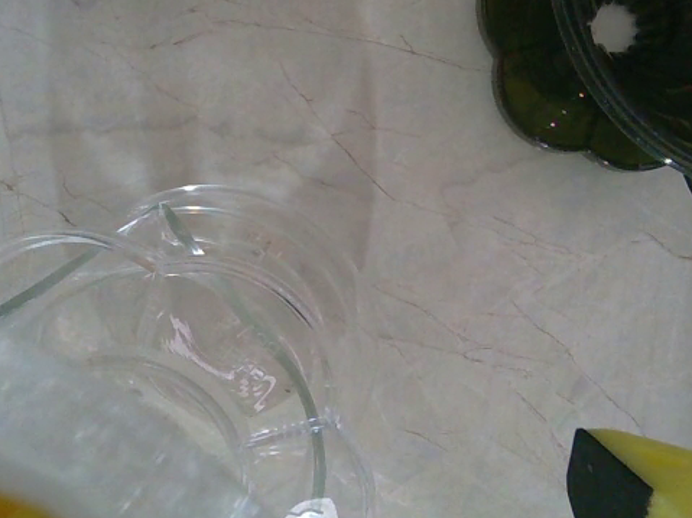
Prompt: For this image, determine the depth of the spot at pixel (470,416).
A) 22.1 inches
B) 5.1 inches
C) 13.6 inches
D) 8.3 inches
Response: D)

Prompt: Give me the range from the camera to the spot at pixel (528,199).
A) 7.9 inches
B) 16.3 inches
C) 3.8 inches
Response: A)

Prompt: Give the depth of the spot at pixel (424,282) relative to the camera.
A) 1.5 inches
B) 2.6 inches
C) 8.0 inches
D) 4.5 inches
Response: C)

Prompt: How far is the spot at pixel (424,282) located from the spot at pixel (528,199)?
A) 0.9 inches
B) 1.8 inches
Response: B)

